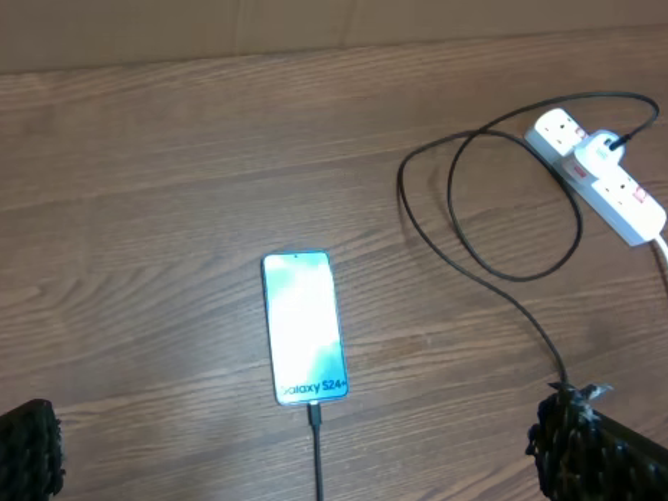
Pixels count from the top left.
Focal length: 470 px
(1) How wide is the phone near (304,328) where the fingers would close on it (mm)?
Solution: ~74 mm
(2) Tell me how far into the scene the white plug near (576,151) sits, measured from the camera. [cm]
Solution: ~56.8 cm
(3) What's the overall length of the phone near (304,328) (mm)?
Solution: ~157 mm
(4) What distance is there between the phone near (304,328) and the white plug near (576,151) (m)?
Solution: ~0.401 m
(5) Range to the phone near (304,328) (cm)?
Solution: ~49.3 cm
